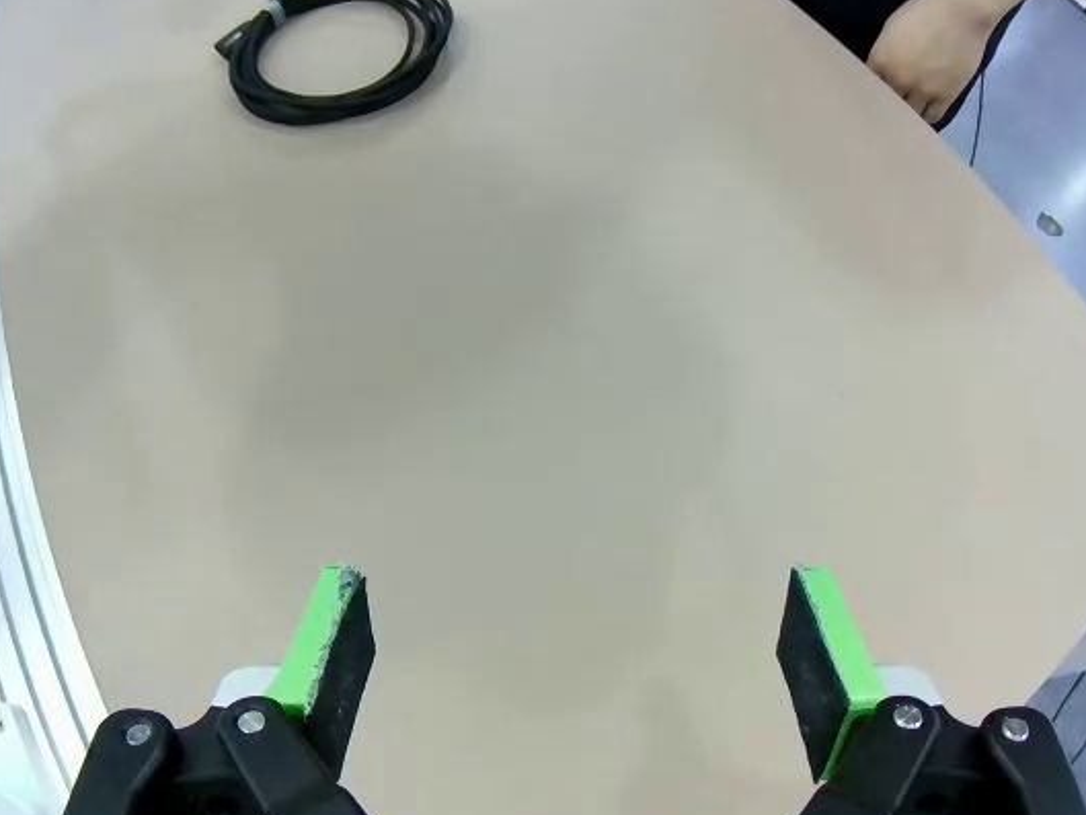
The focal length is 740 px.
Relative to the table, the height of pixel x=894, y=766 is 23.1 centimeters.
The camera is 32.3 centimeters above the table.
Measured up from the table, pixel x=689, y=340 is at 0.0 centimeters.
